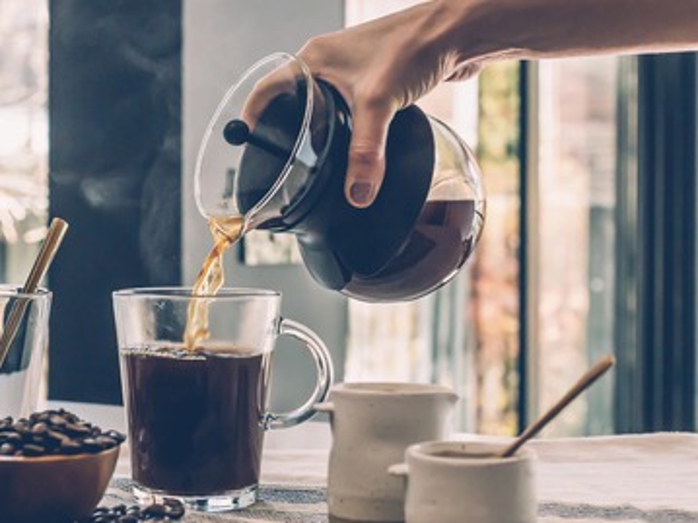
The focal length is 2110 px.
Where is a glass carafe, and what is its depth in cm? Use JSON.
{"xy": [308, 185], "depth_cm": 108.9}
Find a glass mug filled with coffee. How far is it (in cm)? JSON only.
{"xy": [205, 389], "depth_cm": 107.8}
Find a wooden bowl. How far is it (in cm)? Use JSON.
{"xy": [18, 483], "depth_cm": 100.0}
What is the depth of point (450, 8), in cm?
120.8
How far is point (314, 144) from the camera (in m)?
1.092
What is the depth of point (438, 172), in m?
1.118
